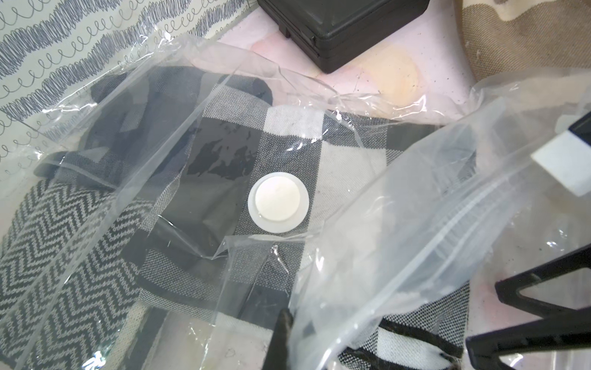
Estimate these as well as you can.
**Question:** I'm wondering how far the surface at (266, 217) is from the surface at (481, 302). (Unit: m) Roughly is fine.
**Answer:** 0.21 m.

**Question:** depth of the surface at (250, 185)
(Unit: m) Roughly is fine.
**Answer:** 0.28 m.

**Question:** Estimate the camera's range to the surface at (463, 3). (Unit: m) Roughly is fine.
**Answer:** 0.31 m.

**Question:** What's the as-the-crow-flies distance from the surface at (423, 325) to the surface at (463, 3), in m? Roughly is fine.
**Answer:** 0.35 m.

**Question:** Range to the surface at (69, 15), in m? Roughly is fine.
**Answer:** 0.33 m.

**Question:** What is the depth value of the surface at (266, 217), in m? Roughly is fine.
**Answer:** 0.25 m.

